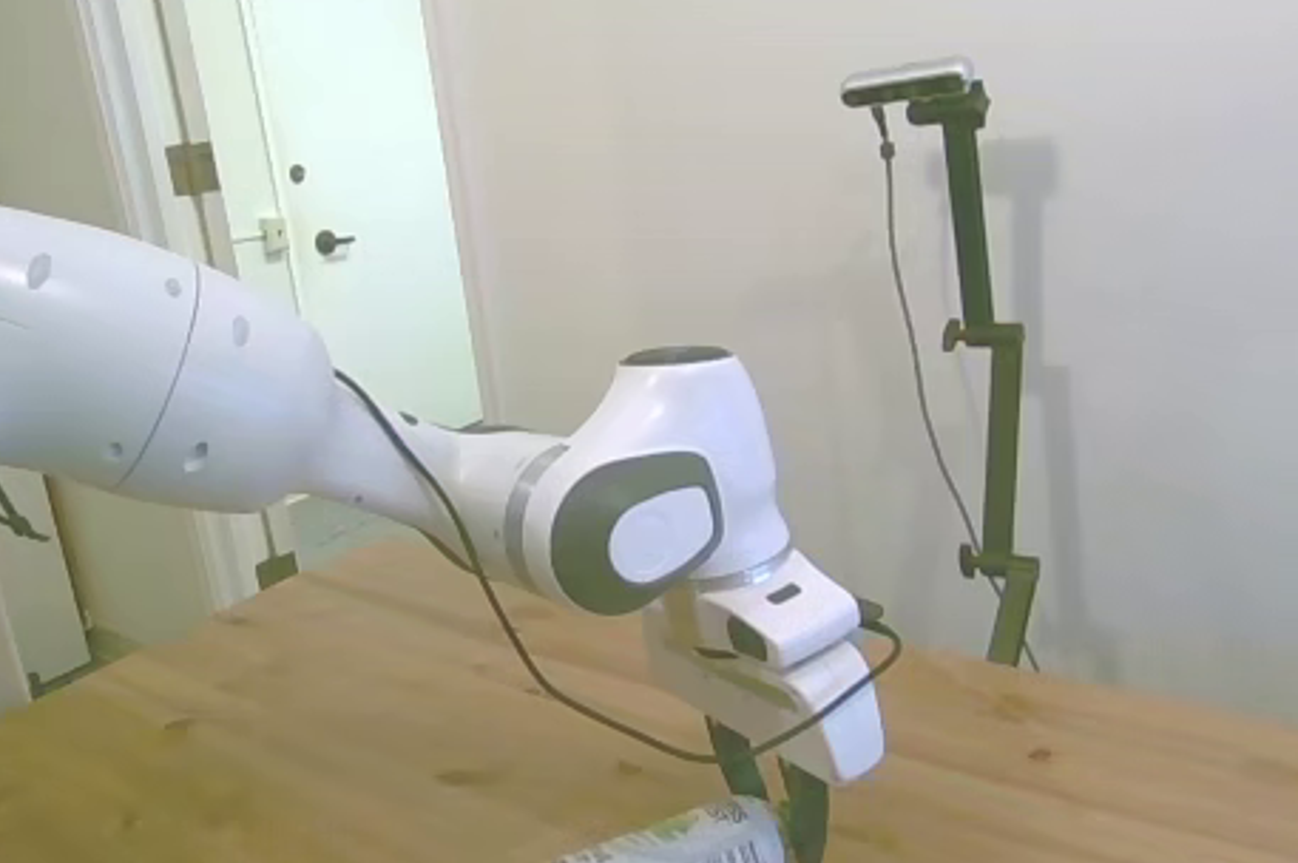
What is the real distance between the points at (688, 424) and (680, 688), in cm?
23.2
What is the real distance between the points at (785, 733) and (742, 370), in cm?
21.7
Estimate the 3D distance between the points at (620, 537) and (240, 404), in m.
0.22
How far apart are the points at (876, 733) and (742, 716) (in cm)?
9.5
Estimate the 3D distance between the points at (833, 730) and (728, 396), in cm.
19.5
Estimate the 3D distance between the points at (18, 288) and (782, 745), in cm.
48.8
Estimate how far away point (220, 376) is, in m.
0.46
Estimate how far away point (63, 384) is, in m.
0.44
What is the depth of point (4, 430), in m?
0.44
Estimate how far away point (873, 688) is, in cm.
63.4
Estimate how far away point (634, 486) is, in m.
0.59
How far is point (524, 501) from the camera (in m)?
0.61
